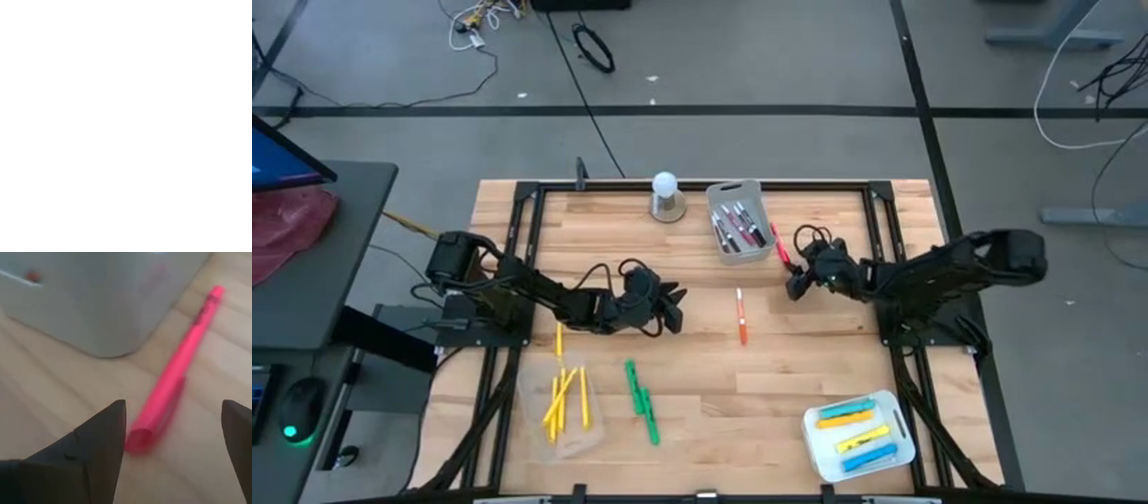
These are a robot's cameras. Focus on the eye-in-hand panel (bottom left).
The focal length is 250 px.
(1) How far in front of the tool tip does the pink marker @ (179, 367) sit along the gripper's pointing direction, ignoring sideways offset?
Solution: approx. 3.9 centimeters
